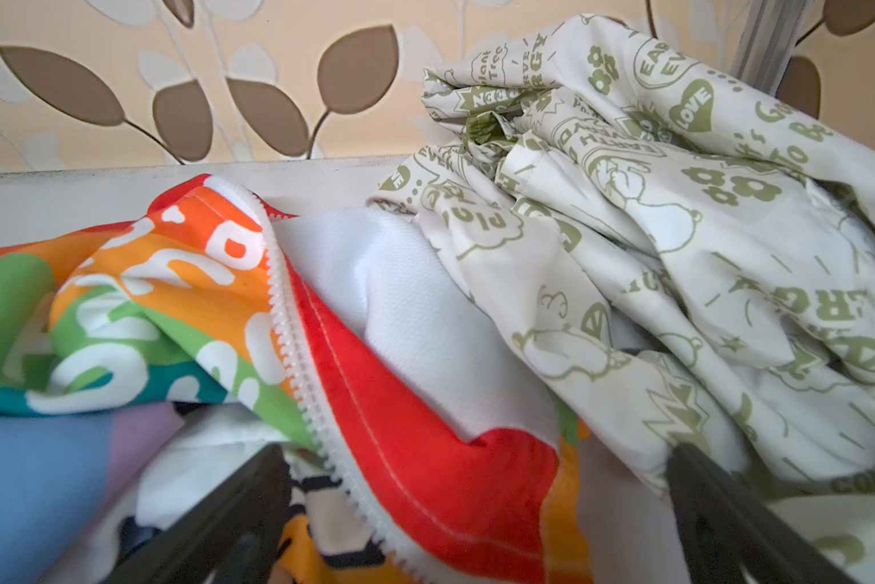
I need to move sideways to line up with the green-print cloth at <636, 191>, and the move is 6.7 centimeters to the right.
The approach-axis offset between the TCP and the green-print cloth at <636, 191> is 8.9 centimeters.
According to the wrist camera, the green-print cloth at <636, 191> sits relative to the claw's center line at 3.4 centimeters up.
